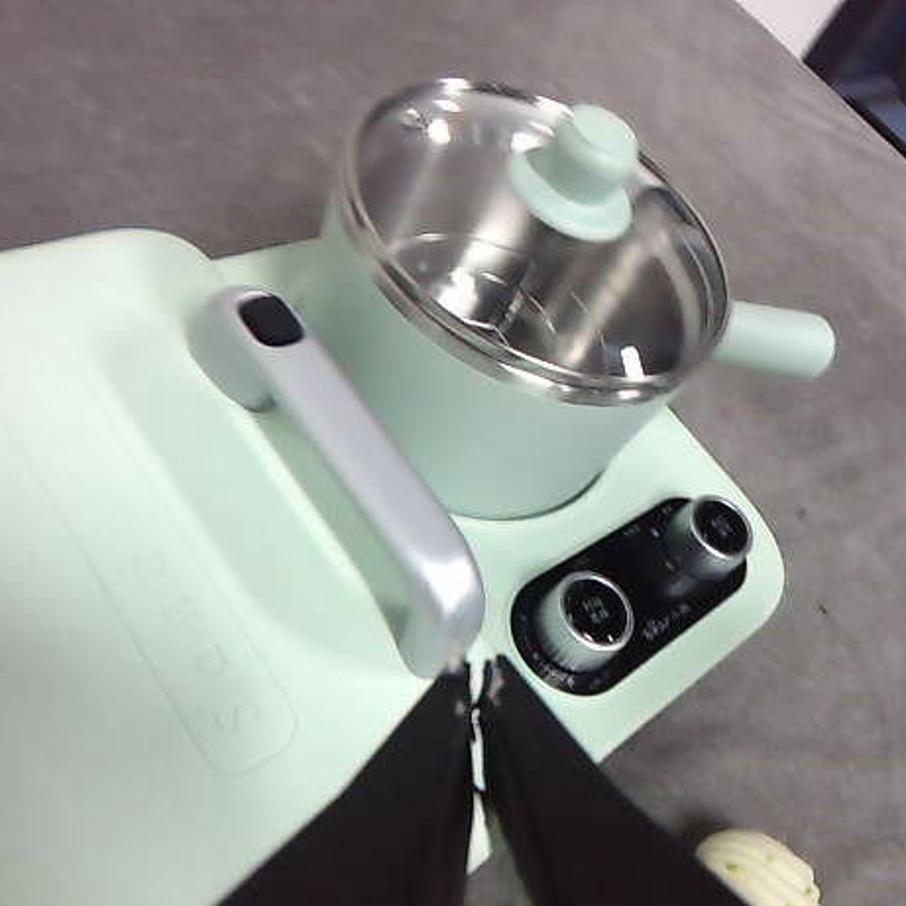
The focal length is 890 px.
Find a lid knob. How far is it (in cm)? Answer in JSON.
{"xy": [570, 181], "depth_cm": 30.6}
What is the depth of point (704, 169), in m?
0.71
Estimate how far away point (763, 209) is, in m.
0.71
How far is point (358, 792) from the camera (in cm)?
8.6
